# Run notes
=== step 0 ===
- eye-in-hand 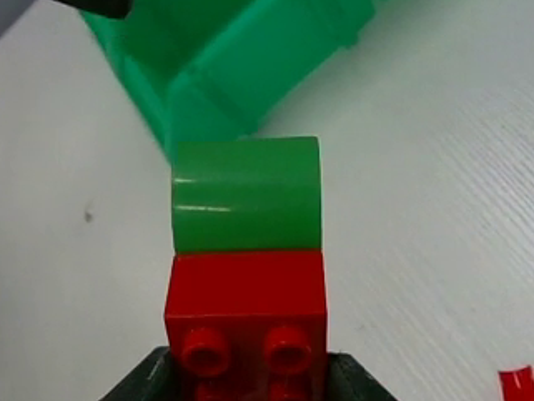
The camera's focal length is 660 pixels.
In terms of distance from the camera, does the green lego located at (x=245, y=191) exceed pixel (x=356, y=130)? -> no
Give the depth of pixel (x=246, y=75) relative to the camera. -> around 43 centimeters
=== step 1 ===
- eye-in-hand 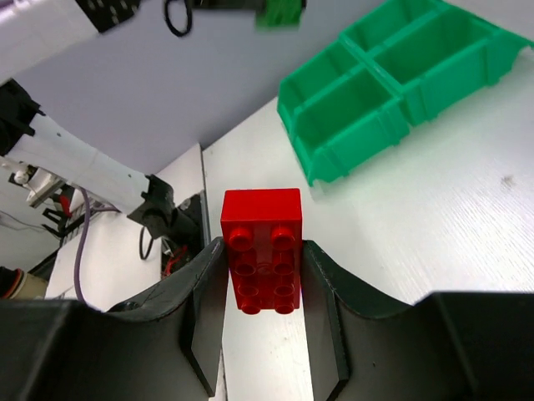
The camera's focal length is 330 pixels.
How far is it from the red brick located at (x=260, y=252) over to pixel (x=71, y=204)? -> around 123 centimeters
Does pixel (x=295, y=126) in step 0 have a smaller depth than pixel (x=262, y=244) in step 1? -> no
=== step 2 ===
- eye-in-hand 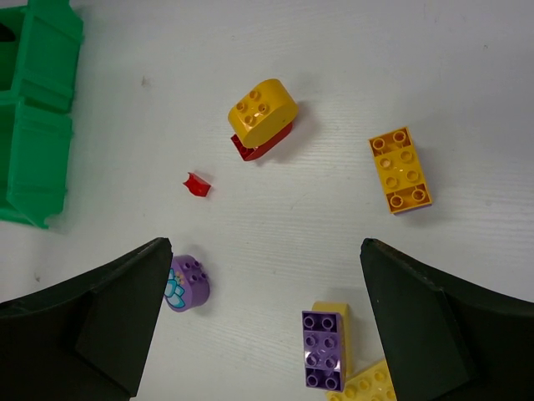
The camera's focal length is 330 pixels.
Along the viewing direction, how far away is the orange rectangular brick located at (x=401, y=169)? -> around 25 centimeters
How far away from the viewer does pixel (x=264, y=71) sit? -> around 36 centimeters
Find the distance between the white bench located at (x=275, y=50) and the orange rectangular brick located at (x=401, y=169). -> around 19 centimeters
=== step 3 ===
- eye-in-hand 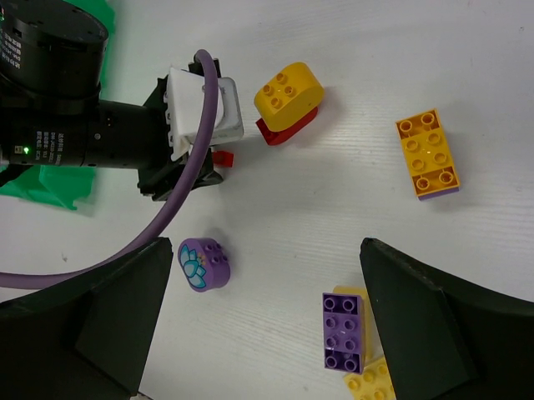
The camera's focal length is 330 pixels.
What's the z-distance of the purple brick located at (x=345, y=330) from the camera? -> around 27 centimeters
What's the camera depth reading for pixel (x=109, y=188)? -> around 50 centimeters
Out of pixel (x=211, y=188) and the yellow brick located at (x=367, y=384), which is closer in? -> the yellow brick located at (x=367, y=384)
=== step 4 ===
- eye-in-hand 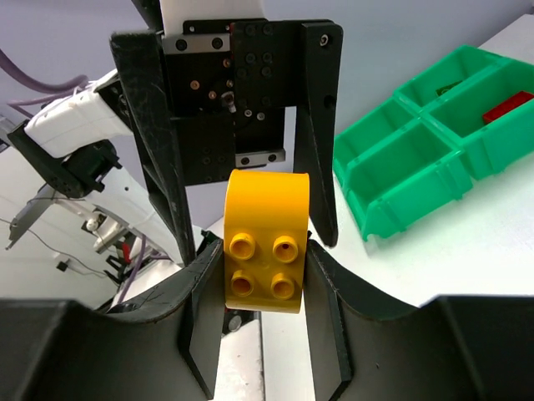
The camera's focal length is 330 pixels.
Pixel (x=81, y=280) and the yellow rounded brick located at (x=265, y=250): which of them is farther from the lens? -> pixel (x=81, y=280)
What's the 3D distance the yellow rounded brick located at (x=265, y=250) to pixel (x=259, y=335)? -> around 47 centimeters
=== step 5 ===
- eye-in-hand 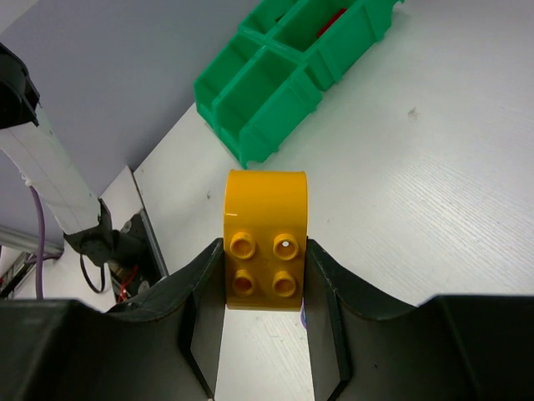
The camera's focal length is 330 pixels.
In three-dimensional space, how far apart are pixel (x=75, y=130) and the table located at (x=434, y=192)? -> around 72 centimeters
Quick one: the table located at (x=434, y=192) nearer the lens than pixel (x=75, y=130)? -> yes
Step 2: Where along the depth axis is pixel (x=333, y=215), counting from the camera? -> around 31 centimeters
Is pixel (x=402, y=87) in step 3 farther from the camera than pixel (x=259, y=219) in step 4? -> yes
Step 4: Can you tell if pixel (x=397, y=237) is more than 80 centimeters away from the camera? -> no
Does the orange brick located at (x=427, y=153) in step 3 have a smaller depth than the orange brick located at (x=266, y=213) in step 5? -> no
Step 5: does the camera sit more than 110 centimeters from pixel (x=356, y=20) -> no
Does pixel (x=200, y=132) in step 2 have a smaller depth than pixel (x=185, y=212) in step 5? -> yes
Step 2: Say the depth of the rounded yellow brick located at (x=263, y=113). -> around 29 centimeters
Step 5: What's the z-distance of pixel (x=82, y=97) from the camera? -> around 70 centimeters
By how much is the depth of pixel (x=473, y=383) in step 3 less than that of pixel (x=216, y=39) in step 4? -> 11 centimeters
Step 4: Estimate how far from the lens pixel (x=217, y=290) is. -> around 12 centimeters
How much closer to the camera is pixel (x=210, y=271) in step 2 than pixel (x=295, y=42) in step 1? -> 36 centimeters
